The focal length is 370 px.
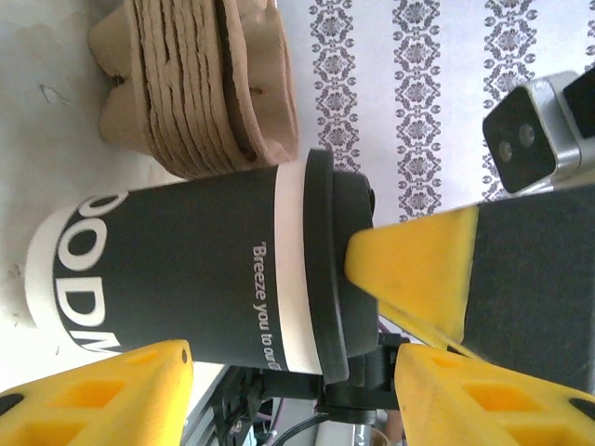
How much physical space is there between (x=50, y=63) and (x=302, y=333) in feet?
0.53

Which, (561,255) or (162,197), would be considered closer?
(561,255)

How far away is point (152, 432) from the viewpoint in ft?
0.23

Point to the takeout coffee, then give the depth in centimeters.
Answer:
(204,269), 11.6 centimeters

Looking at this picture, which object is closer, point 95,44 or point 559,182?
point 559,182

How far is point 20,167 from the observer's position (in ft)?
0.48

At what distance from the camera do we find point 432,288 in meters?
0.09

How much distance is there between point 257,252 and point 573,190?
85mm

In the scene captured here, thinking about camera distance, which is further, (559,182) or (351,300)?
(559,182)

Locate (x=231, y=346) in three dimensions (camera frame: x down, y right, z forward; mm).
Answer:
(40, -20, 121)

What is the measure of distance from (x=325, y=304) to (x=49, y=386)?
6.9 cm

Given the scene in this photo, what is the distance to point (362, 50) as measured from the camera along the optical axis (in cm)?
59.4

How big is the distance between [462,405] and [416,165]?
0.59 m

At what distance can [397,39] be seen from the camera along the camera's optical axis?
1.895 ft

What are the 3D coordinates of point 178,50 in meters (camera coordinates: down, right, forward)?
(-0.073, -0.047, 0.151)

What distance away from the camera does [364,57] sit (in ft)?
1.95

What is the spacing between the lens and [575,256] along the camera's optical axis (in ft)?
0.28

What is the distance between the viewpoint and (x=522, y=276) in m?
0.09
